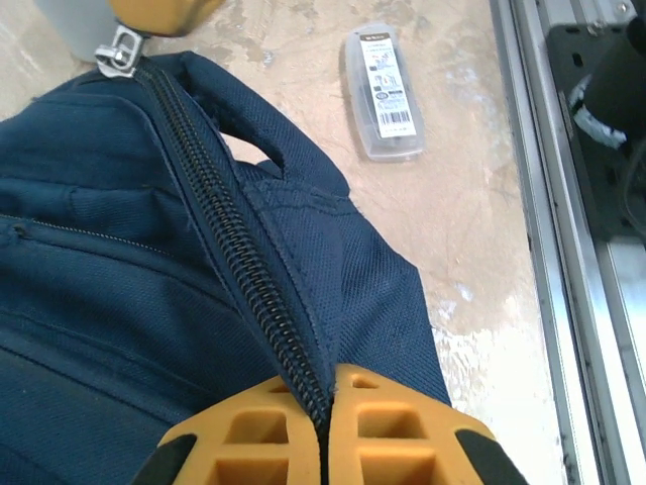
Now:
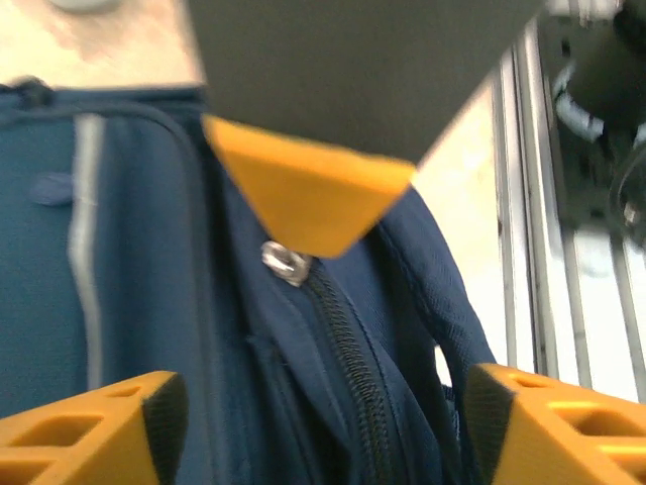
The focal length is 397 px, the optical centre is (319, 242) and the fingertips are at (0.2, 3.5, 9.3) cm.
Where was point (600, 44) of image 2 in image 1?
[612, 52]
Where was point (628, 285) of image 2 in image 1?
out of view
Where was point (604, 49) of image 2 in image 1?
[617, 56]
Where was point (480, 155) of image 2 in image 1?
[502, 171]
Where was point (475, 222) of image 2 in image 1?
[504, 239]
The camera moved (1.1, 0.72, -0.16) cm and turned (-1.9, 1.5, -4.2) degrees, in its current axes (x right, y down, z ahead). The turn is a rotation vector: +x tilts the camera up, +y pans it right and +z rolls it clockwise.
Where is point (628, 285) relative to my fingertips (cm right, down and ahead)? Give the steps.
Match in image 1: out of view, so can't triangulate
Estimated depth ≈ 23.4 cm
Right of the camera ≈ 18.5 cm
Down from the camera ≈ 2.6 cm
Offset = (right, down, depth) - fingertips = (18.5, 2.6, 23.4) - (0.2, 3.5, 9.3) = (18.3, -0.9, 14.1) cm
Would the fingertips close on that exact spot? no
